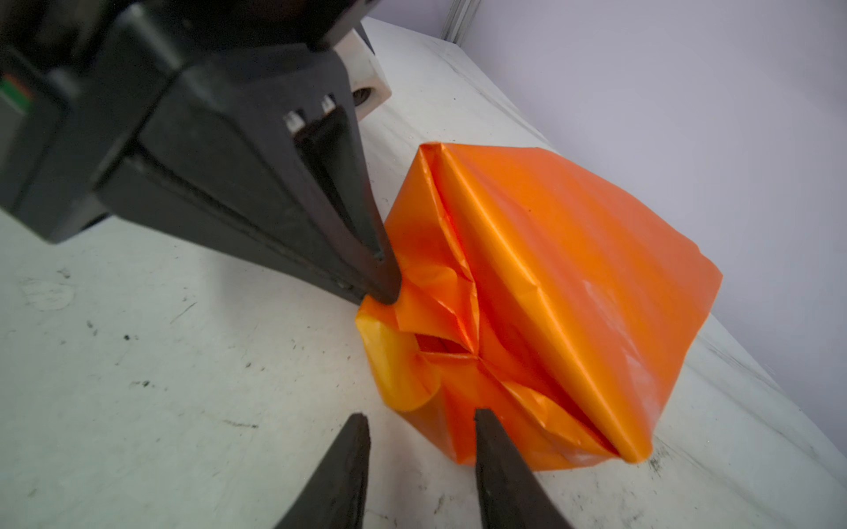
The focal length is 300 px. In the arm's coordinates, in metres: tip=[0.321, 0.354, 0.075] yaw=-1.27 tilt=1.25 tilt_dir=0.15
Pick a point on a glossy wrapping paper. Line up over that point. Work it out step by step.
Glossy wrapping paper: pixel (545, 318)
Going straight down, the gripper lands at: (369, 463)
Gap right in the picture ≈ 0.027 m
Gap up in the picture ≈ 0.024 m
Picture right, in the arm's axes = (cos(yaw), sin(yaw)) = (cos(-1.27), sin(-1.27)) = (0.296, -0.955)
Picture up, in the arm's axes = (-sin(yaw), cos(yaw)) = (0.955, 0.296)
Move = gap right × picture right + gap up × picture up = 0.027 × (0.296, -0.955) + 0.024 × (0.955, 0.296) = (0.031, -0.019) m
Target = tip + move = (0.321, 0.354) + (0.031, -0.019) = (0.352, 0.335) m
Distance to move = √(0.031² + (-0.019)²) = 0.036 m
Lined up already (within 0.02 m)? 0.036 ≥ 0.02, so no
